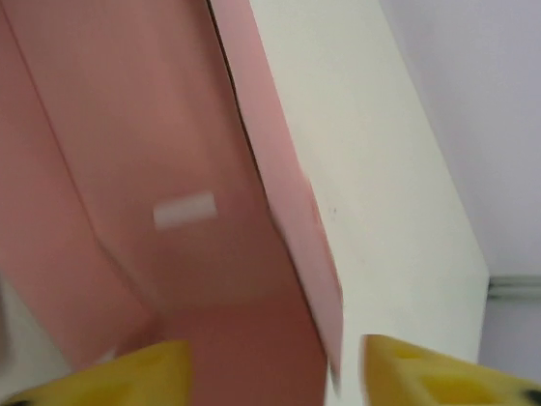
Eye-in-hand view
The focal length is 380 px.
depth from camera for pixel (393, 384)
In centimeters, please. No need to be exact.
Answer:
7 cm
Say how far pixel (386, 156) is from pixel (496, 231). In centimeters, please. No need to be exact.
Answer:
31 cm
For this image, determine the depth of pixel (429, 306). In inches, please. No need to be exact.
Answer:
16 in
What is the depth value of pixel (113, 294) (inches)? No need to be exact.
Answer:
6 in
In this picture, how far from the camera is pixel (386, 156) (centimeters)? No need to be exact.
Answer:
39 cm
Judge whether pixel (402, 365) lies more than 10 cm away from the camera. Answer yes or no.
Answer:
no
